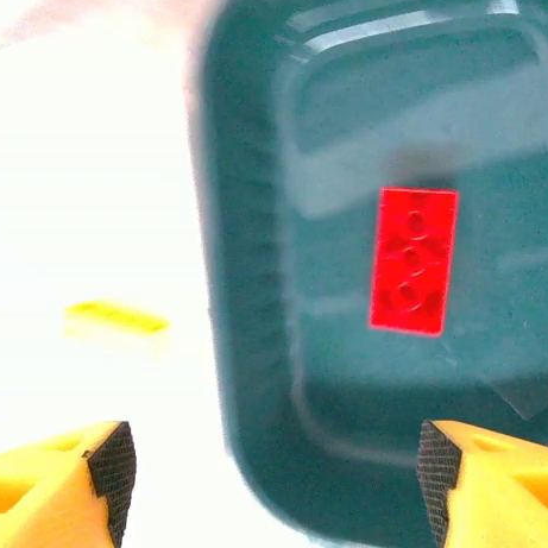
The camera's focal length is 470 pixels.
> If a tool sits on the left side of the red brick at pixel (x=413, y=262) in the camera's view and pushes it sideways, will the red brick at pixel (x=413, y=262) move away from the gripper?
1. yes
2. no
1
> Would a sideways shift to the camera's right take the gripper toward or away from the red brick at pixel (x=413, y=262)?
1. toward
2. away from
1
